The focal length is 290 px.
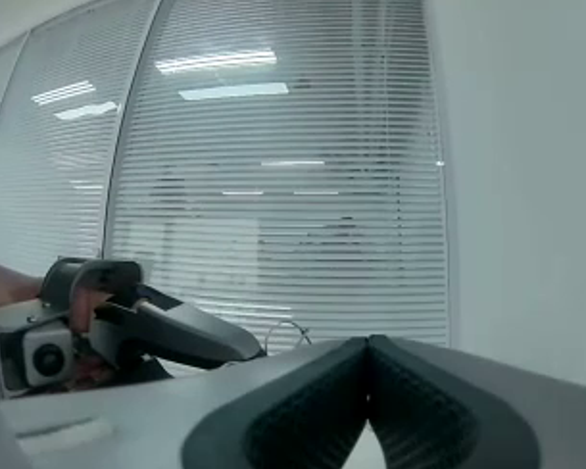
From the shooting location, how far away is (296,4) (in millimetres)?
797

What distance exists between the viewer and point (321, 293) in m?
0.723

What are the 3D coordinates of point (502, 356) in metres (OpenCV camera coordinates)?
(0.467, 0.307, 0.549)

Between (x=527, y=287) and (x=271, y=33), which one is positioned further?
(x=271, y=33)

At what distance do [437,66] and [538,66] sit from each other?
0.289m

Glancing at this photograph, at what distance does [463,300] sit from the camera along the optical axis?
61.9 centimetres

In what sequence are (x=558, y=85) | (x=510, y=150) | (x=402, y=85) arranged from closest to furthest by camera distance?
(x=558, y=85) < (x=510, y=150) < (x=402, y=85)

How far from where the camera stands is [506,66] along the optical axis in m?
0.563

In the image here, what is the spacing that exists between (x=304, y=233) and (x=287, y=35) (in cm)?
61.7

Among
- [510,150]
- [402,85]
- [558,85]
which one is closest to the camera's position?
[558,85]

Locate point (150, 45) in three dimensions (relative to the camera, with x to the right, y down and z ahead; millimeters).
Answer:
(-535, -632, 891)

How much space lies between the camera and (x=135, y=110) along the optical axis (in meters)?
0.876

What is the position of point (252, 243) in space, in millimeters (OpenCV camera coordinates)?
(-104, 23, 766)

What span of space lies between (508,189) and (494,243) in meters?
0.140

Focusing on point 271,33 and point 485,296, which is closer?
point 485,296

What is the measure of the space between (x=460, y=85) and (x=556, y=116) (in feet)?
0.926

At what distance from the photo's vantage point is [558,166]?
0.445m

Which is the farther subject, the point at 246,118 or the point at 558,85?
the point at 246,118

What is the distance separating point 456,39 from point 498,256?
64.0 centimetres

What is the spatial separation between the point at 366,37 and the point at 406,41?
127 millimetres

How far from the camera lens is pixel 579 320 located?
400 mm

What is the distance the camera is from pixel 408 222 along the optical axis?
690 mm

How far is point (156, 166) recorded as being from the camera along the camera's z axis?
0.842m
